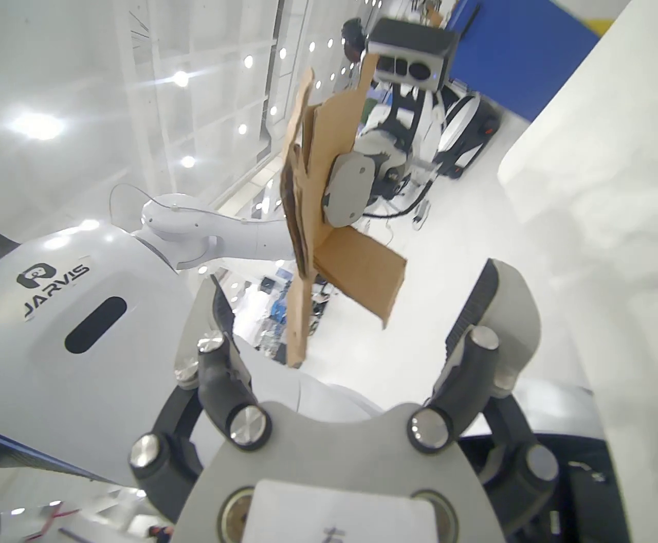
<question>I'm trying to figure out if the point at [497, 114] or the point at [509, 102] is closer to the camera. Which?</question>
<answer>the point at [509, 102]</answer>
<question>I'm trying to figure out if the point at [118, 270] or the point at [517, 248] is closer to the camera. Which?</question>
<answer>the point at [118, 270]</answer>
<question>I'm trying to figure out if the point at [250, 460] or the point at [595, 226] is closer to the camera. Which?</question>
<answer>the point at [250, 460]</answer>
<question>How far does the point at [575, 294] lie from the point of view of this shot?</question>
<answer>26.0 centimetres</answer>
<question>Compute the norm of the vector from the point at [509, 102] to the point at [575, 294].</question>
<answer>130.6 centimetres</answer>
